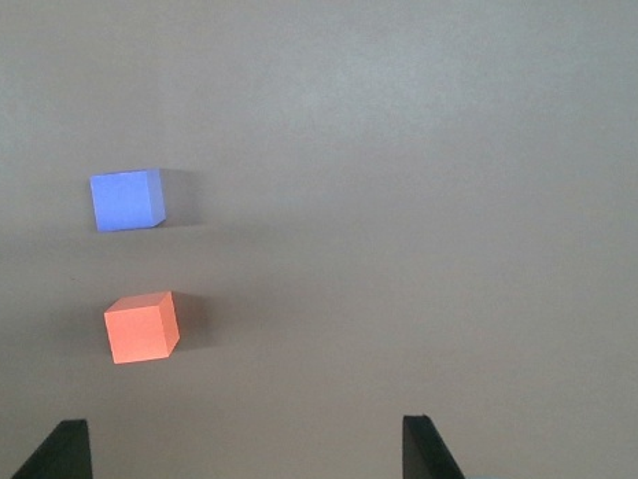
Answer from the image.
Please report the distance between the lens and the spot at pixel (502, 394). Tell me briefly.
Looks like 669 mm.
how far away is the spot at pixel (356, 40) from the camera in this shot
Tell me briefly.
Looks like 582 mm.
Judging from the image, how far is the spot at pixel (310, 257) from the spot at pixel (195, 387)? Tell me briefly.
approx 217 mm
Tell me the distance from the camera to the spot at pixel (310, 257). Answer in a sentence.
Its depth is about 625 mm.
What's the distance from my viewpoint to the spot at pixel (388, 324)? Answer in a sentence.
I'd say 645 mm.
